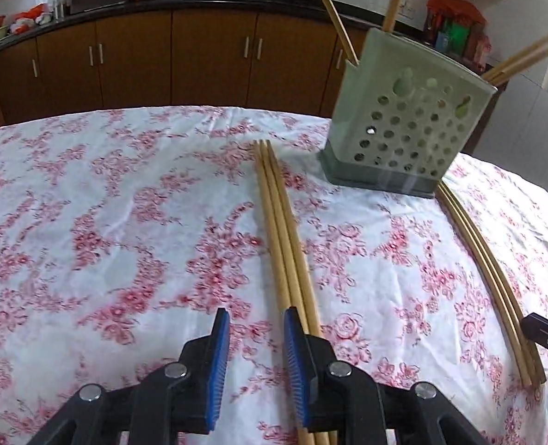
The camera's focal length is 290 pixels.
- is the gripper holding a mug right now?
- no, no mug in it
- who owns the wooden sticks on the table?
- Can't tell who owns them from the photo.
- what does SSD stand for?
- solid-state drive
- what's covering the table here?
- a white cloth with a reddish floral print
- The pale green perforated utensil holder at 407,130 is how far from the camera? [centimetres] A rough figure will do. Write numbers in words.
- twenty-one centimetres
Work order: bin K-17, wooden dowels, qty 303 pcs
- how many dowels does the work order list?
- It lists 303 pcs.
